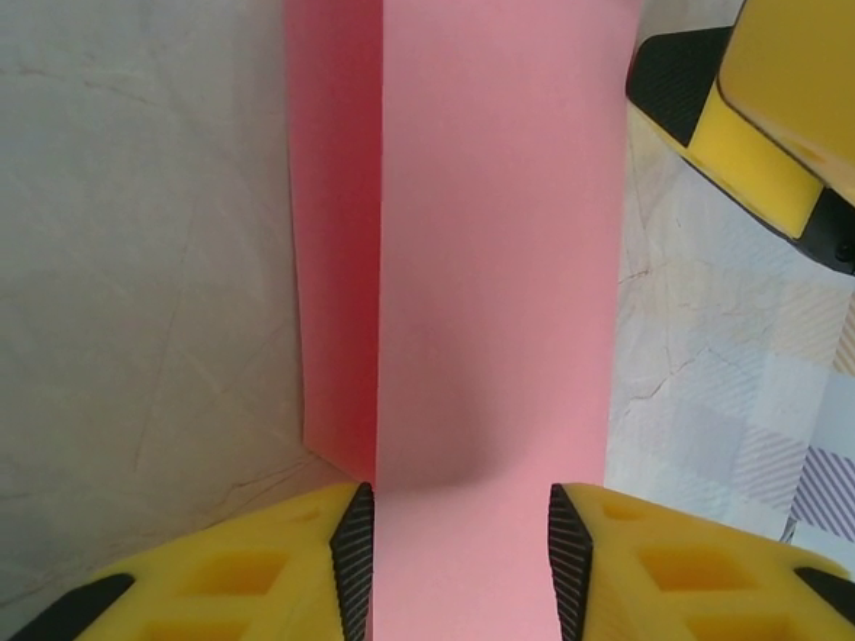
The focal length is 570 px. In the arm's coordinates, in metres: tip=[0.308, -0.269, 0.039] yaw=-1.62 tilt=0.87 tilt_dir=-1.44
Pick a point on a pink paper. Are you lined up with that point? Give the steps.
Pink paper: pixel (508, 41)
Where the gripper would land if lowered vertically: (381, 467)
Gap right in the picture ~ 0.032 m
Gap up in the picture ~ 0.074 m
Picture right, in the arm's axes = (cos(yaw), sin(yaw)) = (cos(-1.62), sin(-1.62)) = (-0.049, -0.999)
Picture up, in the arm's axes = (-sin(yaw), cos(yaw)) = (0.999, -0.049)
Move = gap right * picture right + gap up * picture up = 0.032 * (-0.049, -0.999) + 0.074 * (0.999, -0.049) = (0.072, -0.036) m
Target = tip + move = (0.308, -0.269) + (0.072, -0.036) = (0.380, -0.305) m
Distance to move = sqrt(0.072**2 + (-0.036)**2) = 0.080 m
Lined up (within 0.02 m)? 0.080 >= 0.02, so no
